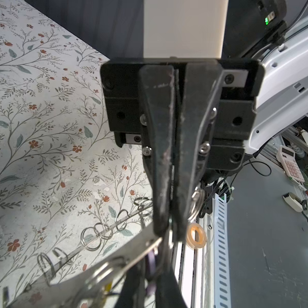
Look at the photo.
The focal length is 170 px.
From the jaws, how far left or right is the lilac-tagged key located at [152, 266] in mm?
2 to the right
